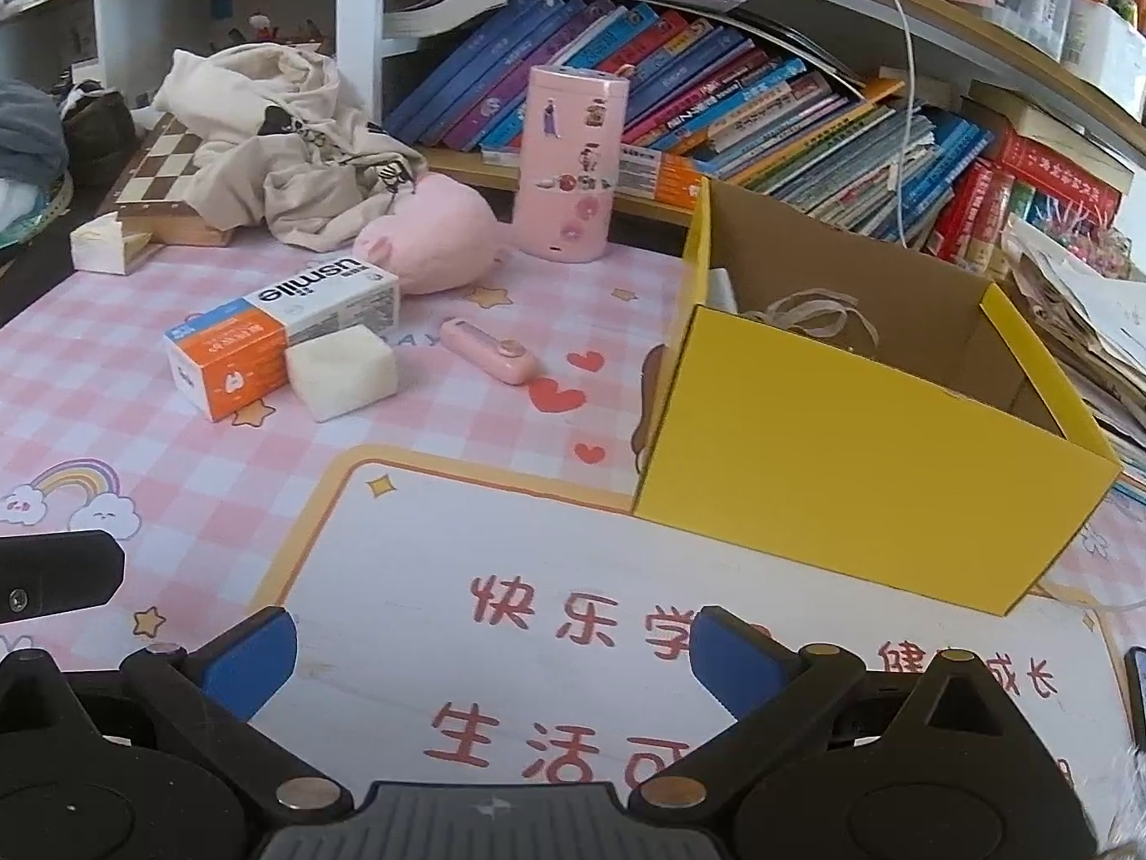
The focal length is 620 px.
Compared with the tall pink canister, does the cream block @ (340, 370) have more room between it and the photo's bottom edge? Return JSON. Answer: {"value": "no"}
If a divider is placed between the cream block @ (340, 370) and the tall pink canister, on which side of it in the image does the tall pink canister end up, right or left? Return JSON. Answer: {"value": "right"}
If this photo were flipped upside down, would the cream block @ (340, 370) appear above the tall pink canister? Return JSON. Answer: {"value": "yes"}
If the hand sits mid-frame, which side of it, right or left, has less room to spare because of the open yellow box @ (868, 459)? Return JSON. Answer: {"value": "right"}
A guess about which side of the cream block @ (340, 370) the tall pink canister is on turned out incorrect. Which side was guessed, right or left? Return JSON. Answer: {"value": "left"}
